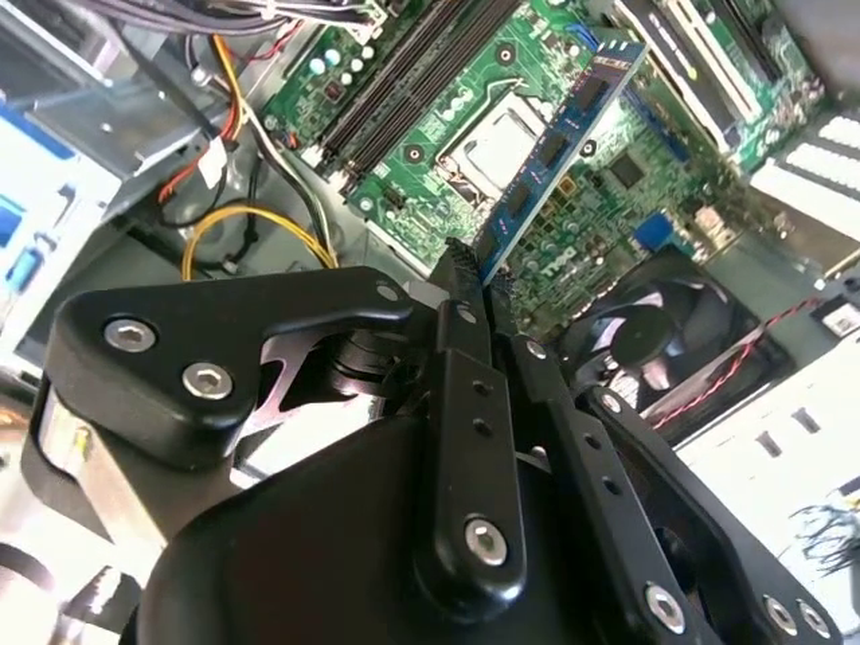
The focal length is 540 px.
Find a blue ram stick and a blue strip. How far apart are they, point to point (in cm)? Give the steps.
Blue ram stick: at (616, 61), depth ≈ 14.3 cm
Blue strip: at (51, 141), depth ≈ 16.7 cm
Difference across the image ≈ 17.0 cm
Depth difference = 16.7 − 14.3 = 2.4 cm
Distance = √(difference across the image² + depth difference²) = √(17.0² + 2.4²) = 17.2 cm
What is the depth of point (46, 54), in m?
0.20
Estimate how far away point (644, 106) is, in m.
0.31
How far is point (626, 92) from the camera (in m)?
0.31
